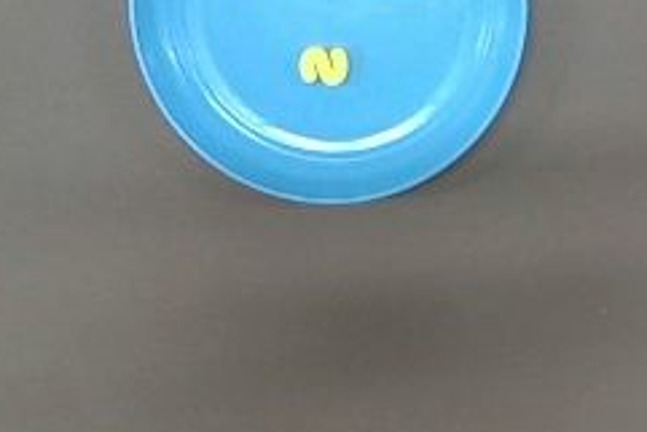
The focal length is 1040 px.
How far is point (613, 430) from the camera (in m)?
0.581
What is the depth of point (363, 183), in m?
0.536
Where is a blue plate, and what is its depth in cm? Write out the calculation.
Location: (331, 12)
Edge pixels: (130, 5), (527, 5)
Size in the image = 527 - 130 = 397 px
Physical size ≈ 19.7 cm
Distance from the camera = focal length · physical size / size in the image = 1040 · 19.7 / 397 = 51.6 cm
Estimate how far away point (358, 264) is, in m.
0.563
